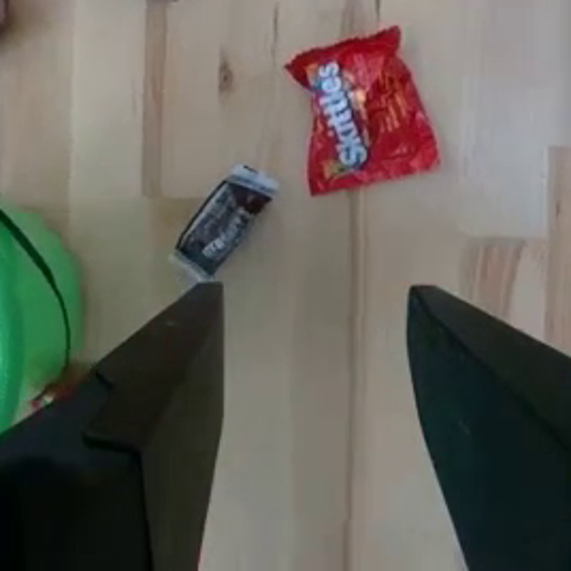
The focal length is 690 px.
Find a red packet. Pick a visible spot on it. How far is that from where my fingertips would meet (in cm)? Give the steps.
Where the fingertips would meet: at (319, 314), depth: about 11.0 cm
Red packet: at (373, 143), depth: about 36.0 cm
Ahead = object depth - fingertip depth = 36.0 - 11.0 = 25.0 cm
Right of the fingertips: about 5.2 cm
Down from the fingertips: about -4.5 cm
Straight-line distance = sqrt(ahead^2 + right^2 + down^2) = sqrt(25.0^2 + 5.2^2 + (-4.5)^2) = 25.9 cm
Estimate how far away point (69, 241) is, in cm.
40.1
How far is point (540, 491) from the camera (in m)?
0.067
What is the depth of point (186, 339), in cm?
8.3
